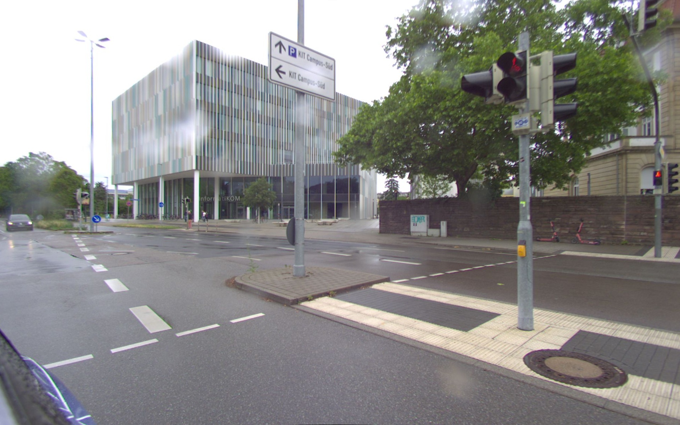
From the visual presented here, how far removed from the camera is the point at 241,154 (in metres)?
61.4

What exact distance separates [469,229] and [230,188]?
177 feet

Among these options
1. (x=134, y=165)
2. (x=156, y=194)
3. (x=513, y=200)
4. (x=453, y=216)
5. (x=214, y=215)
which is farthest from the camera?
(x=156, y=194)

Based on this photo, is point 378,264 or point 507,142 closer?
point 378,264

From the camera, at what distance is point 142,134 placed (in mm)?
71176

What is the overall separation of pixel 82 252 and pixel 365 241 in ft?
45.4

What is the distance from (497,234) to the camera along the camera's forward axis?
20.0m

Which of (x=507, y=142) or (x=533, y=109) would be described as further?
(x=507, y=142)

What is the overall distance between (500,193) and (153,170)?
64.3 m

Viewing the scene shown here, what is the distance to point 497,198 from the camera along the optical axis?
19.9 meters

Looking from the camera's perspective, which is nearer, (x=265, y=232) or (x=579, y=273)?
(x=579, y=273)

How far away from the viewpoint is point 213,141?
5754 cm

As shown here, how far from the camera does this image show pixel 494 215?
20.1 meters

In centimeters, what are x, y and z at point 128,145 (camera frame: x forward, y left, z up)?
(7722, 4519, 1401)

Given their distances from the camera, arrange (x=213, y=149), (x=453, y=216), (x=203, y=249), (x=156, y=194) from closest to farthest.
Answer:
1. (x=203, y=249)
2. (x=453, y=216)
3. (x=213, y=149)
4. (x=156, y=194)

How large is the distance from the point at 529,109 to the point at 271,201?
42.7 metres

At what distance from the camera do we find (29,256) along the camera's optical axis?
12.0m

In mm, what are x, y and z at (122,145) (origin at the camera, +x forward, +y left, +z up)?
(79865, 47983, 14588)

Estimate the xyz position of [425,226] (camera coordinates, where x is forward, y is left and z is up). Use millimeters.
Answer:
(22439, -5748, -967)

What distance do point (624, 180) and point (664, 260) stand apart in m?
17.6

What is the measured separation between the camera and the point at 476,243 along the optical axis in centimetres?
1852

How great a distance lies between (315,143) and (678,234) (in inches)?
2499

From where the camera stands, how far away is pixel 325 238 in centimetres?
2395
